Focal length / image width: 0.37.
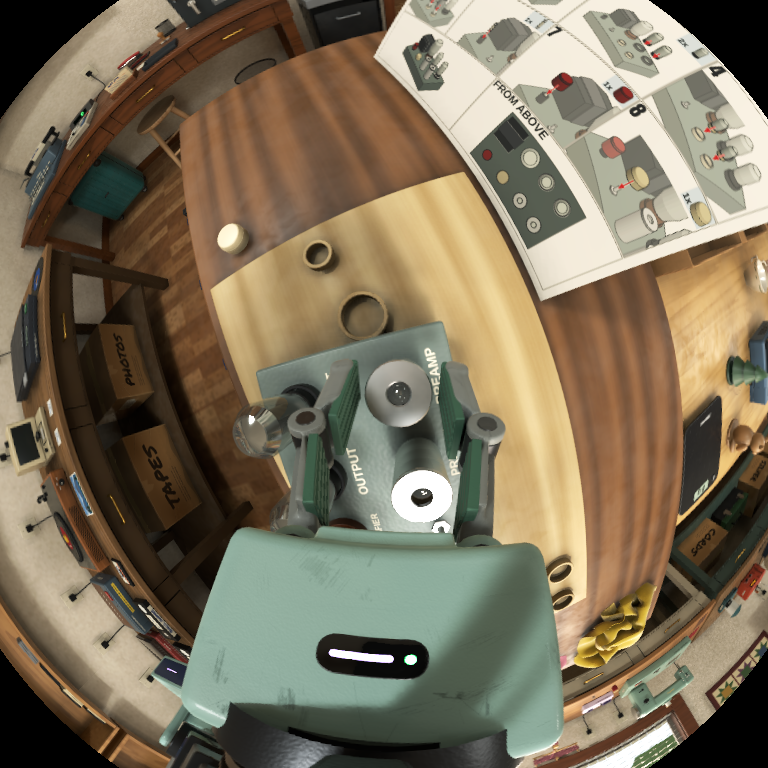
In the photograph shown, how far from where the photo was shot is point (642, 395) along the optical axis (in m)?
0.234

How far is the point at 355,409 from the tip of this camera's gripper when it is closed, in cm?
2.3

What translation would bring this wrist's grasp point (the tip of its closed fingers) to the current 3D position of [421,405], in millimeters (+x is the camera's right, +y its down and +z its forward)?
(12, 5, 3)

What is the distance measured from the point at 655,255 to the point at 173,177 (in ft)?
7.337

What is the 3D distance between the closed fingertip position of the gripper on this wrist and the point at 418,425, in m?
0.071

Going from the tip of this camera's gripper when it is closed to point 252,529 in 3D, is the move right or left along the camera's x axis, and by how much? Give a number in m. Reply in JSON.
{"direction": "left", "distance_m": 0.037}

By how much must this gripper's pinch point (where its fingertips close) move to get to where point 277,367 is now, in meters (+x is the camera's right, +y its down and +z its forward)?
(-0.089, -0.018, 0.069)

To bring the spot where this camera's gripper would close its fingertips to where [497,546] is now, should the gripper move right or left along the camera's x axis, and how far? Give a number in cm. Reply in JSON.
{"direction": "right", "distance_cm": 1.7}

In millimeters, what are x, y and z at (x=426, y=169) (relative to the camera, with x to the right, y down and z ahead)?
(44, -221, 229)

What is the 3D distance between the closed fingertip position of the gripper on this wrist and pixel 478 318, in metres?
0.137

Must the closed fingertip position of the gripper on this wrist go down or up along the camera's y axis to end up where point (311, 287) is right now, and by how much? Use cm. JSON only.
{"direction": "up", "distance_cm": 9.4}

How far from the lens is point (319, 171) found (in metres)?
0.237

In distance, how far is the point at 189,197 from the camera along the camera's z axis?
25.0 centimetres

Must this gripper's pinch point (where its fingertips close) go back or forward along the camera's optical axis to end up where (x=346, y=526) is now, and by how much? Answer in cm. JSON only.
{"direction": "forward", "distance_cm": 6.7}

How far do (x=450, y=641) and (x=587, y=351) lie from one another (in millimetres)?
294

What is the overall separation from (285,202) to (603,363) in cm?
38.0

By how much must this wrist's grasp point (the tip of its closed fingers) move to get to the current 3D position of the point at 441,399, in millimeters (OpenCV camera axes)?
(21, 2, 0)

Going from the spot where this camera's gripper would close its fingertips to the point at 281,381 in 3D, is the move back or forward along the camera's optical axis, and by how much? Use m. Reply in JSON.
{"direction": "forward", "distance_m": 0.069}

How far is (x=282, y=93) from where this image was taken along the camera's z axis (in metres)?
0.223

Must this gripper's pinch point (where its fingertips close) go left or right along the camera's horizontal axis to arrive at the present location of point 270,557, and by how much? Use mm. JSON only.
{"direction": "left", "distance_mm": 30}
